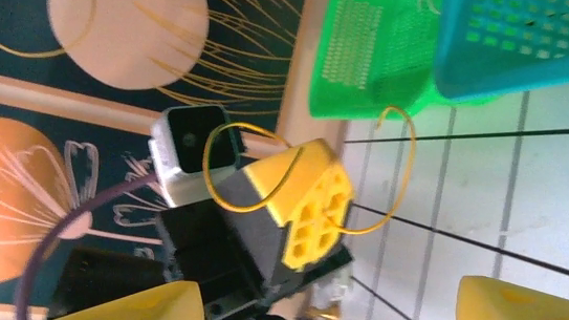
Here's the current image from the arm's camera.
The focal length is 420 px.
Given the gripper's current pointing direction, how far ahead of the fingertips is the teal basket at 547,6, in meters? Approximately 0.251 m.
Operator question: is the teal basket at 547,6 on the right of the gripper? Yep
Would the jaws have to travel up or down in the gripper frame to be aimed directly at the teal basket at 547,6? Up.
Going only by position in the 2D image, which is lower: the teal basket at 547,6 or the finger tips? The finger tips.
